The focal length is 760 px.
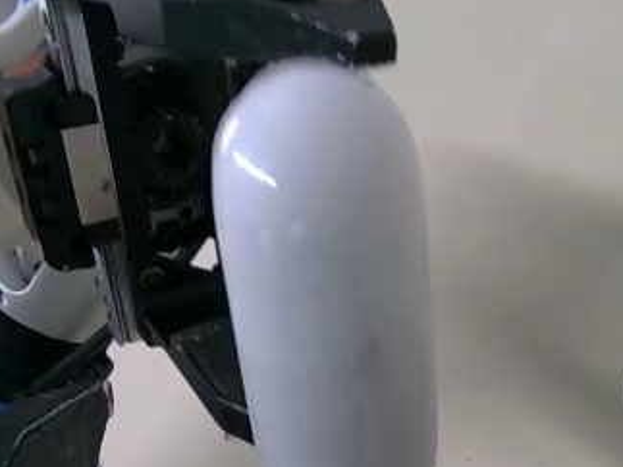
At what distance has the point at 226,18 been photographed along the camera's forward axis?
10.0 cm

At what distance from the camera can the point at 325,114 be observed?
78 millimetres

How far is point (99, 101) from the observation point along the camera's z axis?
14.7cm

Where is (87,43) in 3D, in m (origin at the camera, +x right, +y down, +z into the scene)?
(-0.041, -0.034, 0.142)

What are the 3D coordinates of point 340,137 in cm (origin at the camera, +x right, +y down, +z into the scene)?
(0.3, -0.9, 7.7)

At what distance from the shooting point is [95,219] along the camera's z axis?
157mm

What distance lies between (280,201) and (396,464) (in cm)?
3.4

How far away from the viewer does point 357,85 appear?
0.081 metres

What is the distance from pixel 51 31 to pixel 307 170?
9.4 centimetres

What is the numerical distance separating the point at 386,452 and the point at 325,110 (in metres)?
0.038

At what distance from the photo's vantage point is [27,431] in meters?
0.075

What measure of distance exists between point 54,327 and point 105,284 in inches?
4.70

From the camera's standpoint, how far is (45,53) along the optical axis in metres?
0.159

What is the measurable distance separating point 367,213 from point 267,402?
0.026 m

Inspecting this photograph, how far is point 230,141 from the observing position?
0.082 m

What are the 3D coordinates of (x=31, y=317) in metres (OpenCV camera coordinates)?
(-0.102, 0.031, 0.269)

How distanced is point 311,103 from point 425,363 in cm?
3.2

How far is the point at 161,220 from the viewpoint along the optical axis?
162mm
